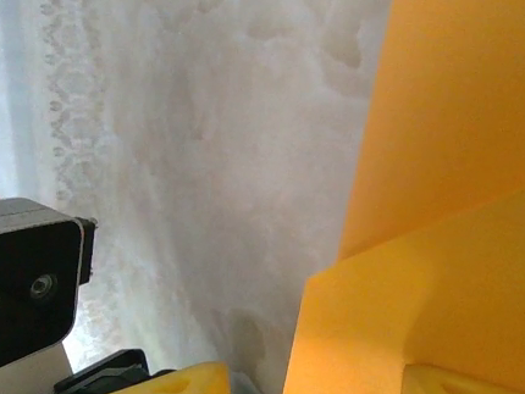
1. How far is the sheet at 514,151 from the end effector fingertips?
About 5.6 centimetres.
